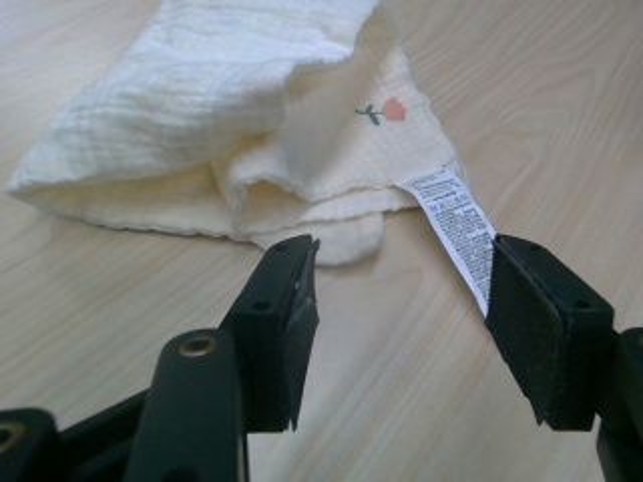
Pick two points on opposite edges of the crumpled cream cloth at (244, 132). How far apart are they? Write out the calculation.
True size ~ 18.1 cm
Edge pixels: (47, 132), (443, 132)
Apparent size = 443 - 47 = 396 px
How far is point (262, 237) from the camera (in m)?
0.199
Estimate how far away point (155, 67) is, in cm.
17.1
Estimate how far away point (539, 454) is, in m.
0.165
